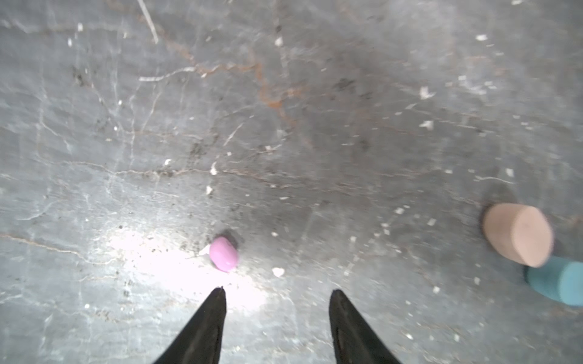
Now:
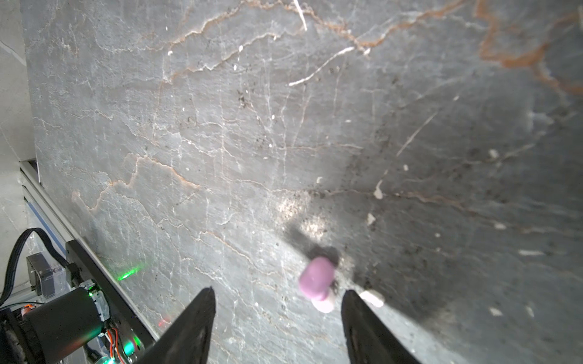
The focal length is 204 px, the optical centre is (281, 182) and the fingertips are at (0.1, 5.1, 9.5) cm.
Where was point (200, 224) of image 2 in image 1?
out of view
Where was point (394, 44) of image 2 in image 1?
[219, 77]
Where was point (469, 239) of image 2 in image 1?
[261, 195]
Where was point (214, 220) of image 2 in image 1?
[12, 216]
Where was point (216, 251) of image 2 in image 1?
[13, 259]
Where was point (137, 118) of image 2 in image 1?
out of view
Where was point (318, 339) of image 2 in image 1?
[166, 308]
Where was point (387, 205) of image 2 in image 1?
[219, 179]
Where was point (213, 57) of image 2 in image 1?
[34, 20]
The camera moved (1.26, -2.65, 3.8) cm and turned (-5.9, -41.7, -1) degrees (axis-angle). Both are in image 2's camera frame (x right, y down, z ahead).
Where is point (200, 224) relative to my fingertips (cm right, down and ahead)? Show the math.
Match in image 1: out of view, so can't triangulate
Estimated depth ≈ 15.8 cm
Right of the camera ≈ -6.2 cm
Down from the camera ≈ 3.0 cm
Offset = (right, down, depth) - fingertips = (-6.2, 3.0, 15.8) - (0.1, 5.1, 9.5) = (-6.3, -2.1, 6.3) cm
Would closing now pinch that exact spot? no
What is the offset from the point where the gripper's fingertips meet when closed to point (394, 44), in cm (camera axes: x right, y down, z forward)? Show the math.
Match in image 1: (219, 77)
Lens distortion: small
Without the rotation = (219, 77) rotated by (5.9, 41.7, 1) degrees = (379, 41)
Parallax in x = 379 - 394 = -15 px
Pixels from centre = 379 - 281 = 98 px
Depth = (focal length * move right - pixels from centre * move ahead) / parallax = (204 * 1.26 - 98 * 3.8) / (-15) = (257.04 - 372.4) / (-15) = -115.36 / (-15) = 7.7 cm
Right of the camera ≈ 4.3 cm
Down from the camera ≈ -4.9 cm
Offset = (right, down, depth) - fingertips = (4.3, -4.9, 7.7) - (0.1, 5.1, 9.5) = (4.2, -10.0, -1.8) cm
Would closing now pinch that exact spot? no
